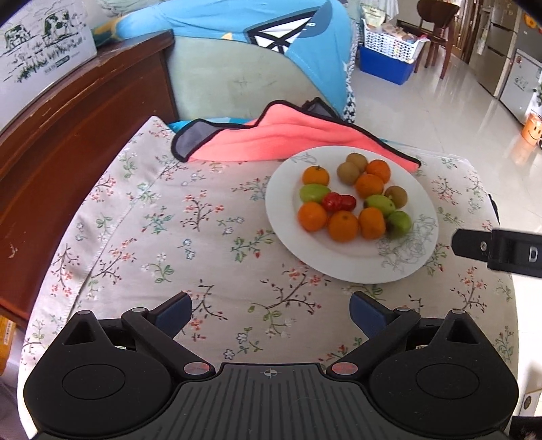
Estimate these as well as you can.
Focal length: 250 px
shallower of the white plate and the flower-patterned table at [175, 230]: The white plate
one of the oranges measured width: 3cm
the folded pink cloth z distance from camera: 33cm
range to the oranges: 24cm
